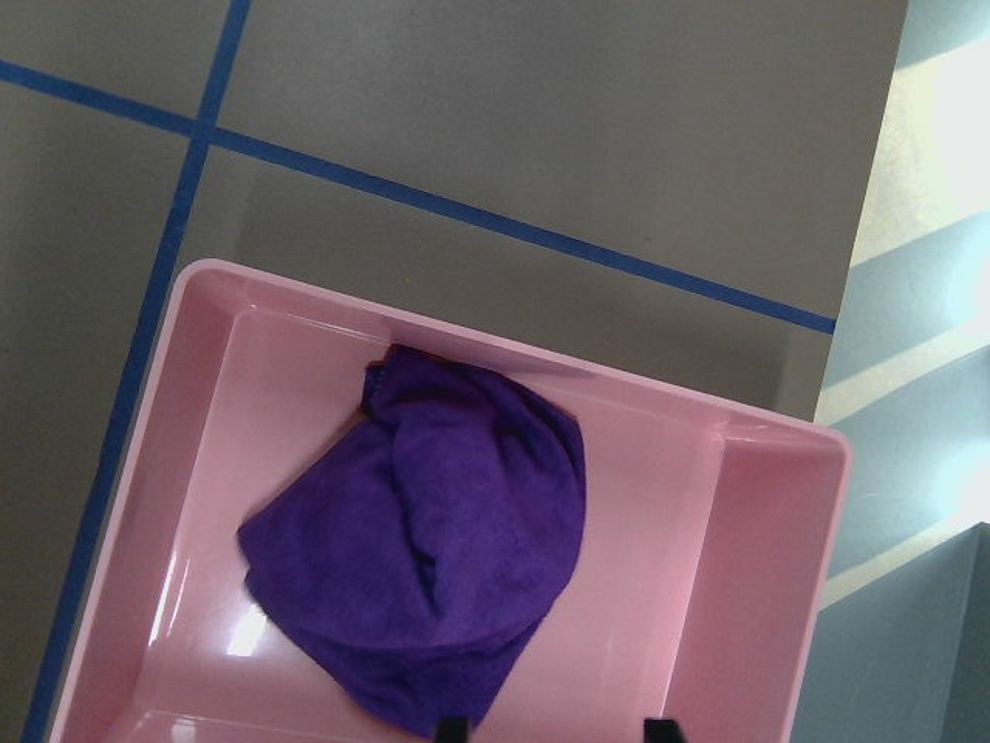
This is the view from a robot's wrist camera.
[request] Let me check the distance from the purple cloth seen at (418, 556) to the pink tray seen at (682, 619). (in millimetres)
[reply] 179 millimetres
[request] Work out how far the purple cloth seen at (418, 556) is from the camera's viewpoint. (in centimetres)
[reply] 36.9 centimetres
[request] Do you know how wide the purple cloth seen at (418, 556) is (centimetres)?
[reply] 14.9 centimetres
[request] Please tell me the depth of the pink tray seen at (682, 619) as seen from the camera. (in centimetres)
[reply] 43.9 centimetres
